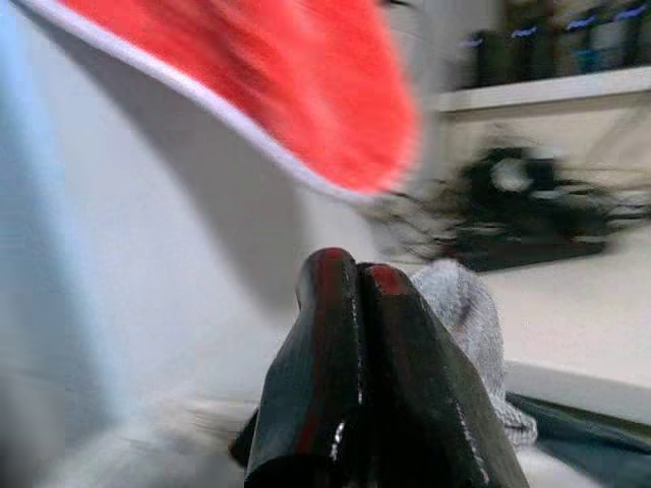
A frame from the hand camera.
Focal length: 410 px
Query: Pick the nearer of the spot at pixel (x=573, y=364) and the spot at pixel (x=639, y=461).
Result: The spot at pixel (x=639, y=461)
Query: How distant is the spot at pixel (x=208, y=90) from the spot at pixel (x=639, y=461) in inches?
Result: 13.5 inches
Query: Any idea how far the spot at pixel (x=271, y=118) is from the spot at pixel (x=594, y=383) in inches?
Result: 12.3 inches
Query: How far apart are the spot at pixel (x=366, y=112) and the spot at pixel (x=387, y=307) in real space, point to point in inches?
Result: 6.7 inches
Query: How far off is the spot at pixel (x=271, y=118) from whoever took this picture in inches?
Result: 8.1 inches
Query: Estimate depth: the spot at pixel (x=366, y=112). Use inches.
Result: 8.7 inches
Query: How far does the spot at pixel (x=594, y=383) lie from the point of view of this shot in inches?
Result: 12.4 inches
